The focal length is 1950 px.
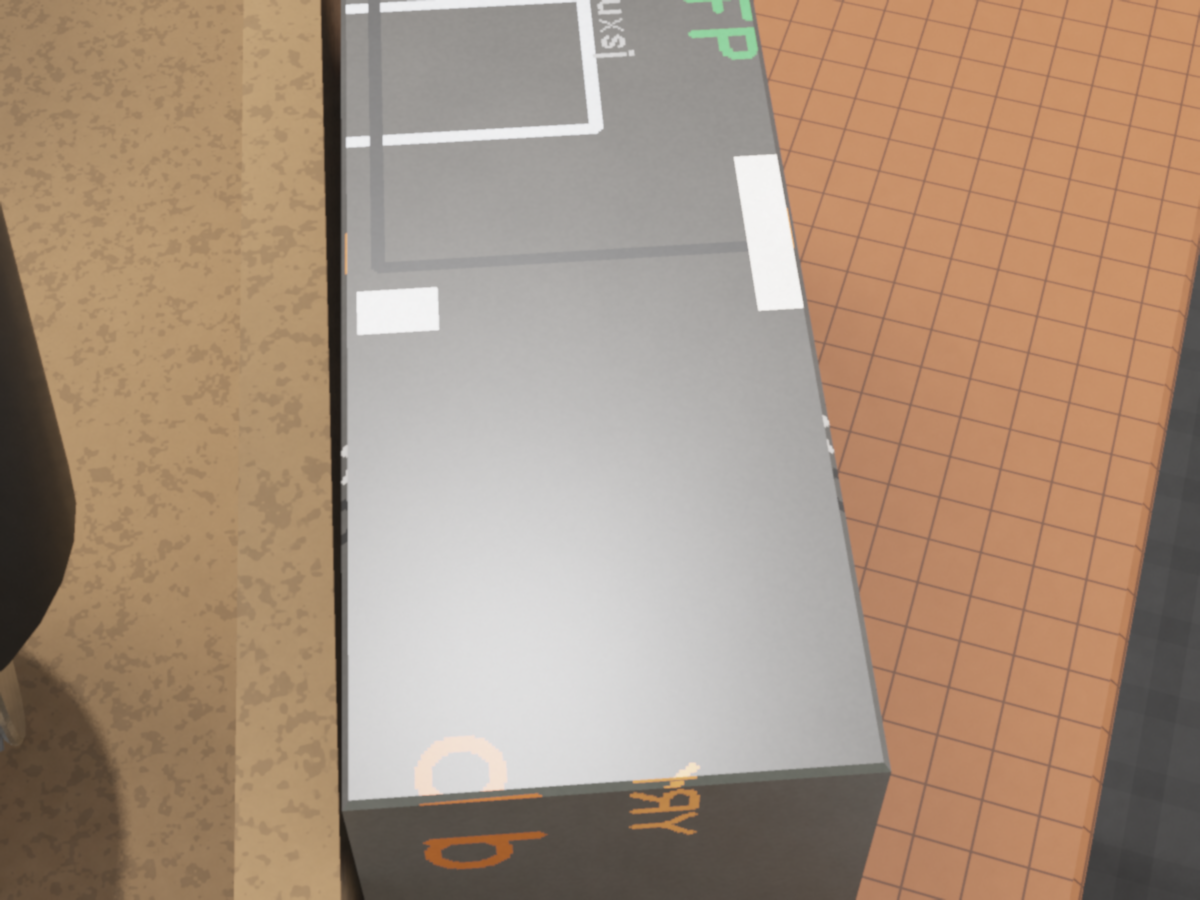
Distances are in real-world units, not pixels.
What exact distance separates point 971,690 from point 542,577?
12.1 centimetres

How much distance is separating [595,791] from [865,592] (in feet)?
0.430

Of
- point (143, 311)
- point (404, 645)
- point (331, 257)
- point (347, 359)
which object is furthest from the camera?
point (143, 311)

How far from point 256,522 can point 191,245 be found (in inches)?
5.32

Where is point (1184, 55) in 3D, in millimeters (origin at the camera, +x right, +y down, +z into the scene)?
(122, -82, 405)

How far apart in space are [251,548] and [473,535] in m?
0.034

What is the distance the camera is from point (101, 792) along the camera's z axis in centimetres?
30.3

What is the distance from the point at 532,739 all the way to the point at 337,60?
0.160 m

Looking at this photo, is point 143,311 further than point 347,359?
Yes

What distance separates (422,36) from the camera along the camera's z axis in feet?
0.899

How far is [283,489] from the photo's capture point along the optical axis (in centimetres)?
24.9

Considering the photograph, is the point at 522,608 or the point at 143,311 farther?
the point at 143,311

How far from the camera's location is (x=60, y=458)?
26.3 centimetres

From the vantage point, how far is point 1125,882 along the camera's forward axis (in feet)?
3.893

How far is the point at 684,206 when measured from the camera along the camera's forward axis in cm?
25.5

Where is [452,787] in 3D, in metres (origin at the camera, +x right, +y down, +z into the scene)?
(-0.016, 0.036, 0.208)

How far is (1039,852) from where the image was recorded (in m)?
0.303

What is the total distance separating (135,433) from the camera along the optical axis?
0.343m

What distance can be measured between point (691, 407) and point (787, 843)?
0.053 metres

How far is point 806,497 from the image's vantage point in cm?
22.9

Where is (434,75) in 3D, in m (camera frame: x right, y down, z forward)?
(-0.023, -0.052, 0.269)

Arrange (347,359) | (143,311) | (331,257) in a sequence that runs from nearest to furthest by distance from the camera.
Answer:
(347,359), (331,257), (143,311)

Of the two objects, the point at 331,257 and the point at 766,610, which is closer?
the point at 766,610
